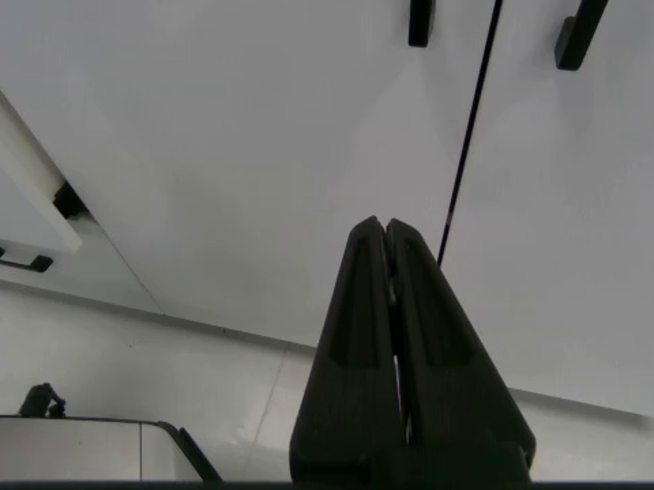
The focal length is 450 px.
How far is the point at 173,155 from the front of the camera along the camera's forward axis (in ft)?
1.302

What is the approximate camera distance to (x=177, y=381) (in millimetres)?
736

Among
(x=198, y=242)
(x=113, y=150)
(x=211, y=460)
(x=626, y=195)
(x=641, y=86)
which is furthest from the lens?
(x=211, y=460)

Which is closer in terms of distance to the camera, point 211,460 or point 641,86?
point 641,86

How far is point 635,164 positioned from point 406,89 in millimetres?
157

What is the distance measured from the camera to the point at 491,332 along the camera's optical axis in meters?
0.483

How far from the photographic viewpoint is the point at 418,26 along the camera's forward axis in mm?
227

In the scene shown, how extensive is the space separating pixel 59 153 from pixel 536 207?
437 mm

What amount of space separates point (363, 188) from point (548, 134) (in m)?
0.145

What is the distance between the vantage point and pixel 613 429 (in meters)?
0.611

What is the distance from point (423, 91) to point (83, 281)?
0.604 m

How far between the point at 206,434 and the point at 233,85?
55.6cm

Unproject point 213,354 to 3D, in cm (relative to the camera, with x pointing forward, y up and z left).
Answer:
(75.6, -18.5, 19.0)

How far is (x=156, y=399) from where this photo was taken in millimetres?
722

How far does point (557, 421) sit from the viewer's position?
2.047ft

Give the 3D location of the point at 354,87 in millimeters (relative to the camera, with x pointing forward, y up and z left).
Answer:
(290, 103, -18)

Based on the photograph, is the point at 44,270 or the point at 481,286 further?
the point at 44,270

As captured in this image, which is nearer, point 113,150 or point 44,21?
point 44,21

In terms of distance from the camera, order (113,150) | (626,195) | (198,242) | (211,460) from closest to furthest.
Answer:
(626,195), (113,150), (198,242), (211,460)

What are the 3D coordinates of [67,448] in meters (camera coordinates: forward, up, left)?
(0.449, -0.201, 0.255)

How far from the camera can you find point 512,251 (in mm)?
370

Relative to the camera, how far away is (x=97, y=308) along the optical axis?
2.732 feet

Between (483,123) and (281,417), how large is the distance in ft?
1.827
